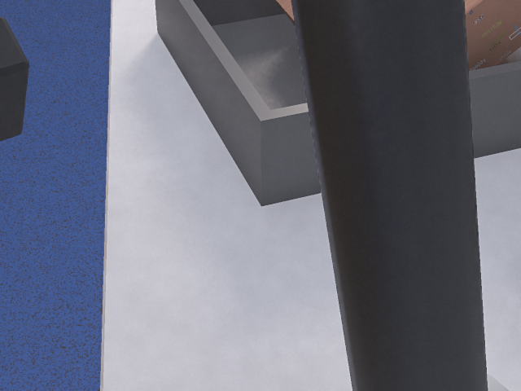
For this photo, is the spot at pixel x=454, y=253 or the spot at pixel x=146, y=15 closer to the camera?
the spot at pixel x=454, y=253

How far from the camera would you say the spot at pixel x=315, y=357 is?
22.8 inches

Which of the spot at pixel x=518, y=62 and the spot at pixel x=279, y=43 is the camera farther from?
the spot at pixel x=279, y=43

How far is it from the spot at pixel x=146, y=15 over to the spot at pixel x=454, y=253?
28.1 inches

